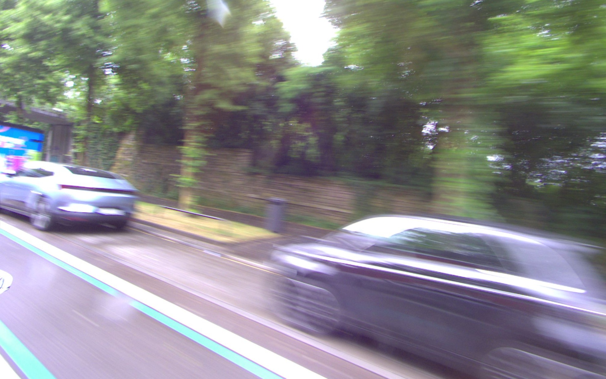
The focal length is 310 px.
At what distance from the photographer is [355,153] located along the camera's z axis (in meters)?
13.1

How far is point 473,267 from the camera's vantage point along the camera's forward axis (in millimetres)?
2812

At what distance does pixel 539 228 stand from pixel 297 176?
9.33 meters

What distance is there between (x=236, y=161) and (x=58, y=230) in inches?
378

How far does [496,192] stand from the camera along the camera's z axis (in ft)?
33.9

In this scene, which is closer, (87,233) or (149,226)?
(87,233)

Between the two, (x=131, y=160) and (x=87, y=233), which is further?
(x=131, y=160)

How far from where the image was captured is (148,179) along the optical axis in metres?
20.3

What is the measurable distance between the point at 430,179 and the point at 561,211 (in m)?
4.37

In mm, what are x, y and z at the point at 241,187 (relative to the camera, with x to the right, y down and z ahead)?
(-3217, -515, 15973)

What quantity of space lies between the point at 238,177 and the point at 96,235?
907cm

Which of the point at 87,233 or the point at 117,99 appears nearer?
the point at 87,233

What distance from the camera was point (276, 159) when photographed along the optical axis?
52.6 feet

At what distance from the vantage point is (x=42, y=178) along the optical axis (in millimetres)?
7508

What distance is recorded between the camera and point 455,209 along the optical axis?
19.3 ft

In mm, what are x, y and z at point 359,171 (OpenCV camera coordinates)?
(2448, -1161, 13984)

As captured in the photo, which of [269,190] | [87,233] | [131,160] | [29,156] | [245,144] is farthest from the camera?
[131,160]

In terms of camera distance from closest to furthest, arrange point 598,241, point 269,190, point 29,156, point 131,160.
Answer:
point 598,241, point 29,156, point 269,190, point 131,160

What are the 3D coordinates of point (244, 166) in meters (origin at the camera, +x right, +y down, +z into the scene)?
(-3.10, -1.58, 16.07)

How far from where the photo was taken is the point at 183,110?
17692 millimetres

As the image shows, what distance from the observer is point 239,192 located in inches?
628

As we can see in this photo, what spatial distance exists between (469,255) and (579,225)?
28.2ft

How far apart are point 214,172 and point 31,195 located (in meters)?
10.1
